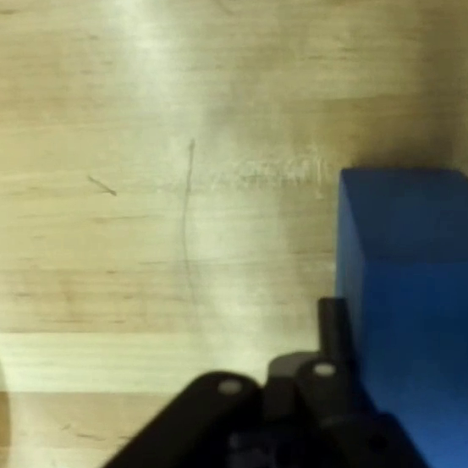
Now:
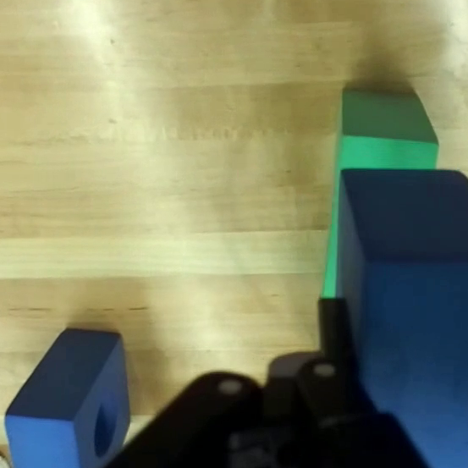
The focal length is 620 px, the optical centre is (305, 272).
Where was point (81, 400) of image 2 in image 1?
out of view
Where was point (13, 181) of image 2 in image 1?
[143, 246]
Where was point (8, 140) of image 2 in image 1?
[142, 181]
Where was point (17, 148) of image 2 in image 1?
[155, 194]
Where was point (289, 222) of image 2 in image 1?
out of view
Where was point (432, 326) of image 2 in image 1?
moved
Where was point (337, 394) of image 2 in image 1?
on the gripper
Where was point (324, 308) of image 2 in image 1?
on the gripper
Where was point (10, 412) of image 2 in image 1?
out of view
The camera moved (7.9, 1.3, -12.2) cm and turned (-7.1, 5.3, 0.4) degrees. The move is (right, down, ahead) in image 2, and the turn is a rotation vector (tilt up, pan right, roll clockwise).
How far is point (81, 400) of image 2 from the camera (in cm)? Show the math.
In image 1: out of view, so can't triangulate
Estimated depth ≈ 31.9 cm
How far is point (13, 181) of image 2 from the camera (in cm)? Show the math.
In image 1: (143, 246)
Lens distortion: small
Corrected for the turn = (143, 246) rotated by (7.1, -5.3, -0.4) degrees = (77, 168)
Disparity in x = 77 − 13 = 64 px
Pixels from centre = 77 − 305 = -228 px
Depth = (focal length × move right − pixels from centre × move ahead) / disparity = (620 × 7.9 − (-228) × (-12.2)) / 64 = (4898 − 2781.6) / 64 = 2116.4 / 64 = 33.1 cm
